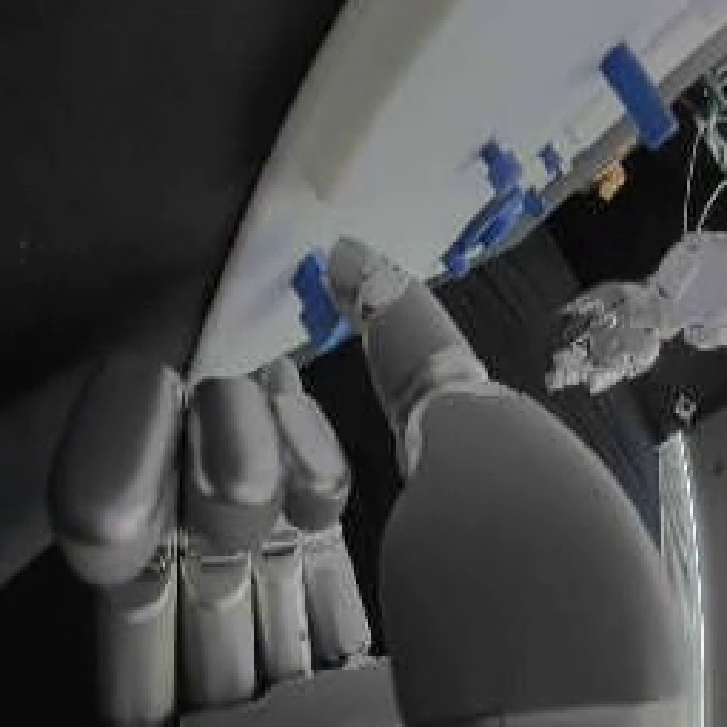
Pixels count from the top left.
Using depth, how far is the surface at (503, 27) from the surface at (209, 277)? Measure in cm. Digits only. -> 10.6
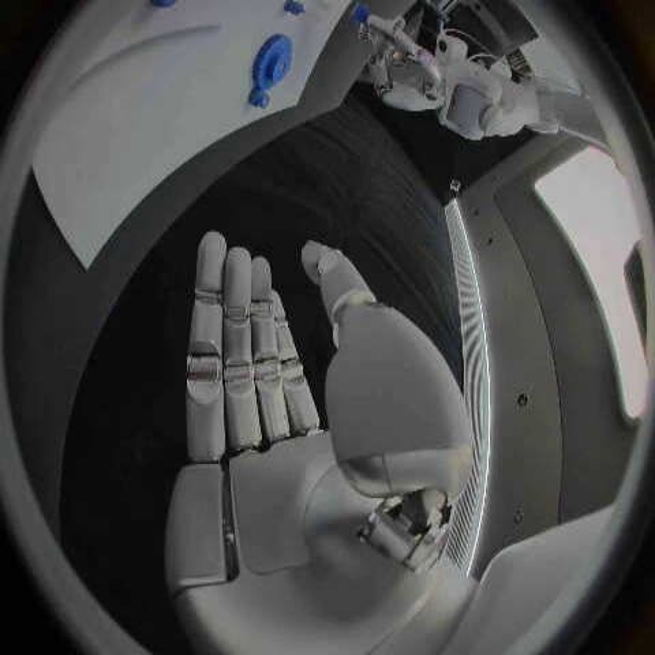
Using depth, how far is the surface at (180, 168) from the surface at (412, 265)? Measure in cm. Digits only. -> 127.8
